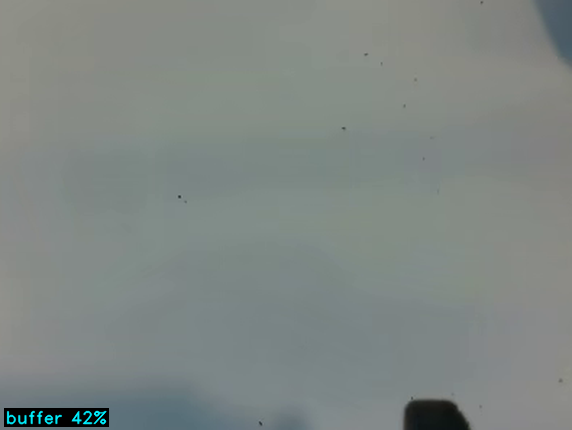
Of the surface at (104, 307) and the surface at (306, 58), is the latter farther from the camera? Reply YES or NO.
YES
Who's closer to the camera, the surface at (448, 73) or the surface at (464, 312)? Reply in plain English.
That would be the surface at (464, 312).
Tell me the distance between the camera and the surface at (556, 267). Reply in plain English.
That's 34.7 centimetres.
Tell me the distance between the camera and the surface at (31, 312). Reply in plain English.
The surface at (31, 312) sits about 34.0 centimetres away.
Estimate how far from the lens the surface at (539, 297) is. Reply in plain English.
About 34.0 centimetres.
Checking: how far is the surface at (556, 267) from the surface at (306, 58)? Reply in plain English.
16.9 centimetres or so.
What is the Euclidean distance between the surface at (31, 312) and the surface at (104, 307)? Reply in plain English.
They're about 3.3 centimetres apart.
